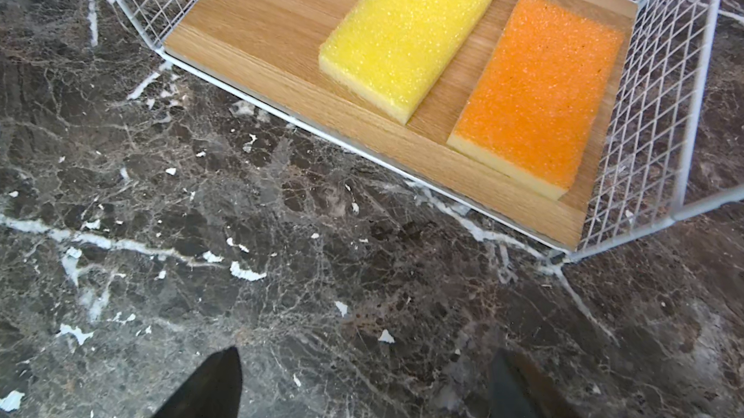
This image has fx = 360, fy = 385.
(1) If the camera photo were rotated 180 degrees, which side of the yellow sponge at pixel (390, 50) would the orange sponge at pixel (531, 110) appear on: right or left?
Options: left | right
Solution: left
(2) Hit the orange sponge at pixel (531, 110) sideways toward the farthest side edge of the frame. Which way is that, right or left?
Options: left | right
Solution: left
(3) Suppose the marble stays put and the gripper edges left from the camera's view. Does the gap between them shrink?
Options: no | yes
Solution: yes
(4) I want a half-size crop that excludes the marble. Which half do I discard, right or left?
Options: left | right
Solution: left
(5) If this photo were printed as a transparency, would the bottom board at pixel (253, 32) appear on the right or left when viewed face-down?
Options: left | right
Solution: right
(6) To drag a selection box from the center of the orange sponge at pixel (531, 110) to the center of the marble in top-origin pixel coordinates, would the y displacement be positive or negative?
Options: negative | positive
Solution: positive
